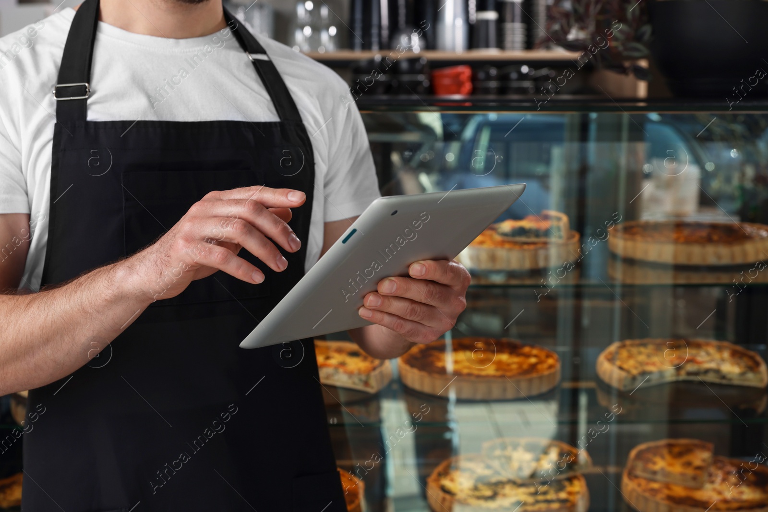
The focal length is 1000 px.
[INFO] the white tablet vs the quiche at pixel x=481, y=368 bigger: the white tablet
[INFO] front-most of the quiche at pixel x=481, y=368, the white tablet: the white tablet
